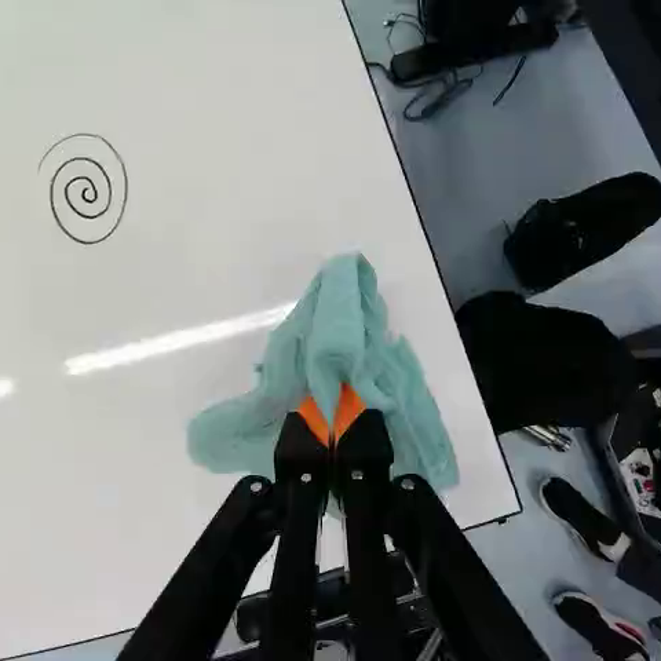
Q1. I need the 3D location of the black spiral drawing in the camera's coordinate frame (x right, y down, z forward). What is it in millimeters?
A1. (-216, -156, 285)

